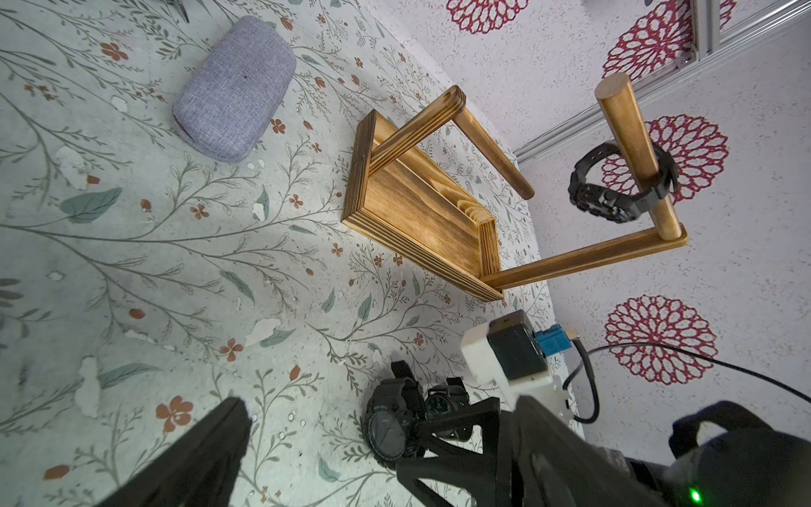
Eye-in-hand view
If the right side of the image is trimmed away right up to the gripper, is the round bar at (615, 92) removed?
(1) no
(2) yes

(2)

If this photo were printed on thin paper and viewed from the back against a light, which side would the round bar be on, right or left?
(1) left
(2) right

(1)

